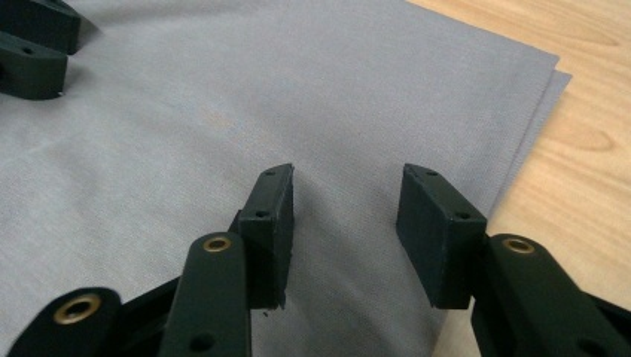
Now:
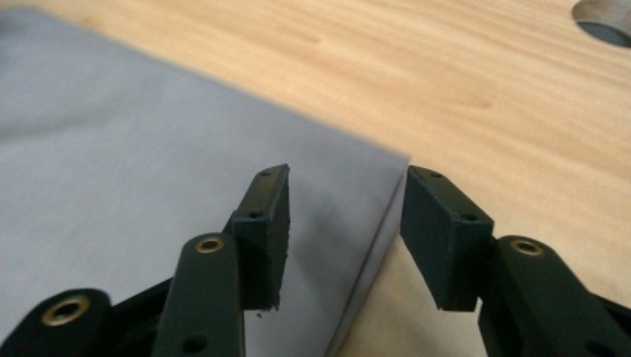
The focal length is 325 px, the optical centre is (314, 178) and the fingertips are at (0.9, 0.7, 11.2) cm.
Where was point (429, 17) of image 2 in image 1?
out of view
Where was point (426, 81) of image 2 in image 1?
[548, 18]
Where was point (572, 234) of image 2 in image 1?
out of view
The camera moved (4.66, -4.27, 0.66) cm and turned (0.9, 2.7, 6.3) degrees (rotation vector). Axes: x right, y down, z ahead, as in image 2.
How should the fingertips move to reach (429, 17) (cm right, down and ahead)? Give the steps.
In image 1: out of view, so can't triangulate
Estimated depth ≈ 19.5 cm
Right of the camera = (x - centre x) * depth / focal length = (429 - 314) * 19.5 / 325 = 6.9 cm
Down from the camera = (y - centre y) * depth / focal length = (17 - 178) * 19.5 / 325 = -9.7 cm
From the fingertips = (right, down, depth) - fingertips = (6.9, -9.7, 19.5) - (0.9, 0.7, 11.2) = (6.0, -10.4, 8.3) cm
Would closing now pinch that exact spot? no
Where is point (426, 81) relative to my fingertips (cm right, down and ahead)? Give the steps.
In image 1: (548, 18)
Lens distortion: small
With the camera's turn undone = (548, 18) rotated by (-0.9, -2.7, -6.3) degrees = (506, 6)
Parallax in x = 506 - 426 = 80 px
Pixels from centre = 506 - 314 = 192 px
Depth = (focal length * move right - pixels from centre * move ahead) / parallax = (325 * 4.66 - 192 * 0.66) / 80 = (1514.5 - 126.72) / 80 = 1387.78 / 80 = 17.3 cm
Right of the camera = (x - centre x) * depth / focal length = (426 - 314) * 17.3 / 325 = 6.0 cm
Down from the camera = (y - centre y) * depth / focal length = (81 - 178) * 17.3 / 325 = -5.2 cm
From the fingertips = (right, down, depth) - fingertips = (6.0, -5.2, 17.3) - (0.9, 0.7, 11.2) = (5.1, -5.9, 6.1) cm
Would closing now pinch that exact spot? no
